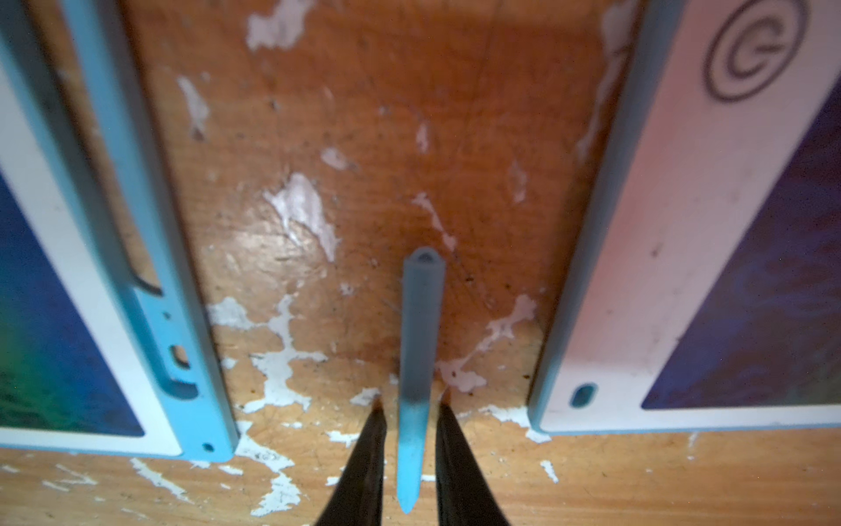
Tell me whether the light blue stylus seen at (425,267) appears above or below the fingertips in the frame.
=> Above.
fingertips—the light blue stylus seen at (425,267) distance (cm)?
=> 6.0 centimetres.
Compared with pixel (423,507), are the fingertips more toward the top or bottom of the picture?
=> Top.
